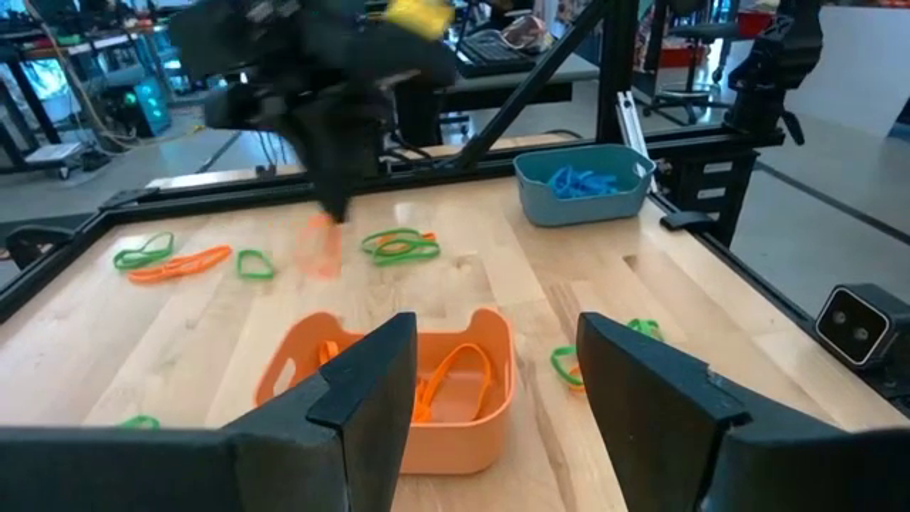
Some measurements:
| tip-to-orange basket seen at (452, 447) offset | Left by 0.5 inches; down by 5.1 inches; forward by 4.3 inches |
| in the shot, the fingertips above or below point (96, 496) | Above |
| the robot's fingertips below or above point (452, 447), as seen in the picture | Above |
